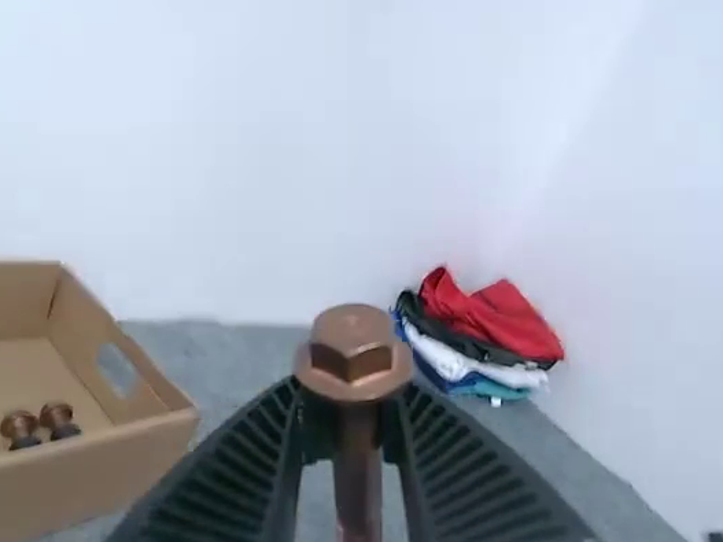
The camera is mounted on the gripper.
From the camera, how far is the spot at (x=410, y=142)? 0.669 meters
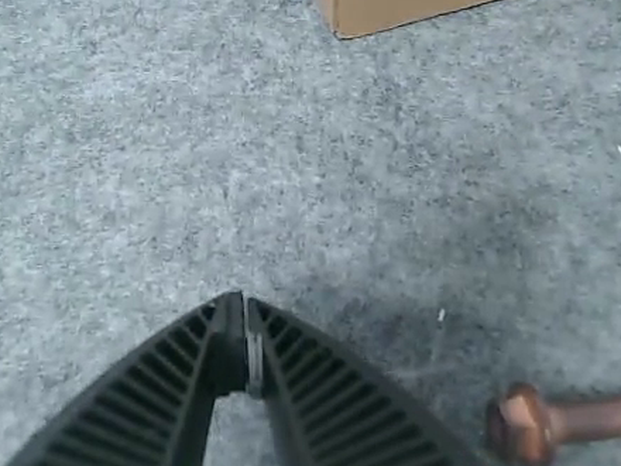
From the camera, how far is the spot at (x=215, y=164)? 0.199 meters
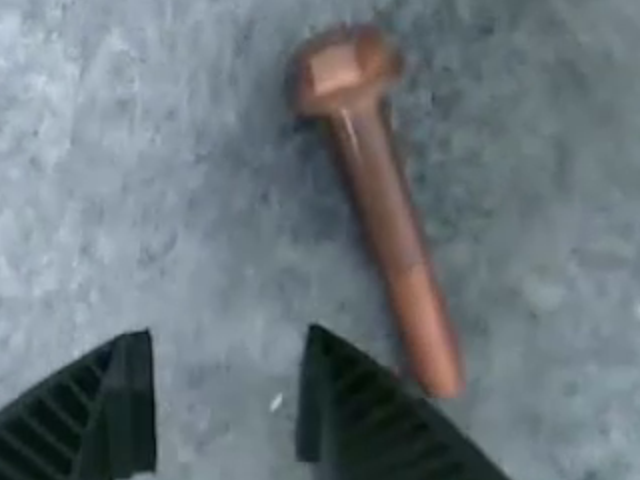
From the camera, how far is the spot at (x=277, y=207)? 0.171 meters
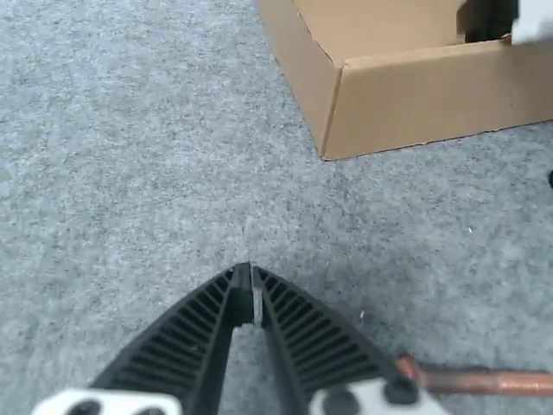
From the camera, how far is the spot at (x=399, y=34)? 0.305 meters
